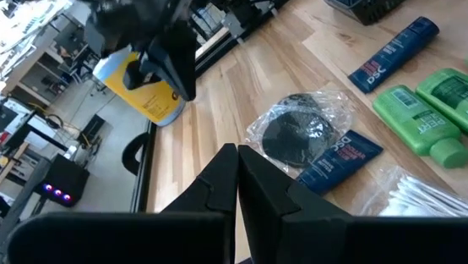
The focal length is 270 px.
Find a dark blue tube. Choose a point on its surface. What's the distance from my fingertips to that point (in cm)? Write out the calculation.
Where the fingertips would meet: pixel (236, 162), depth ~ 11.0 cm
Dark blue tube: pixel (421, 32), depth ~ 31.2 cm
Ahead = object depth - fingertip depth = 31.2 - 11.0 = 20.2 cm
Right of the fingertips ~ 23.2 cm
Down from the fingertips ~ -11.3 cm
Distance = sqrt(ahead**2 + right**2 + down**2) = sqrt(20.2**2 + 23.2**2 + (-11.3)**2) = 32.8 cm
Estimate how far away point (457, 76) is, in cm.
25.3
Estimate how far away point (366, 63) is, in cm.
35.9
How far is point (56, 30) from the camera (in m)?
5.16
